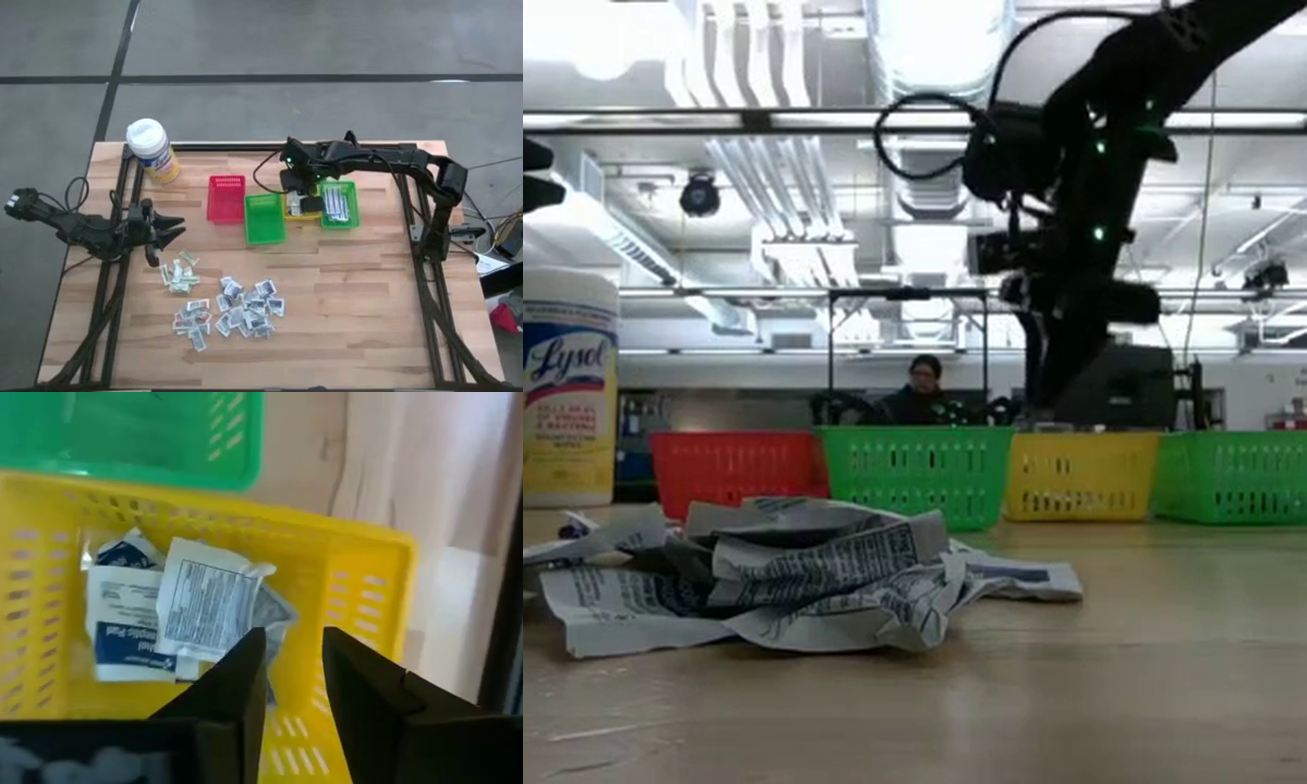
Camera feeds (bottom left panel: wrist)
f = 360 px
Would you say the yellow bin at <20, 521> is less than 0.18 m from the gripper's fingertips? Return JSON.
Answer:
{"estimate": true}
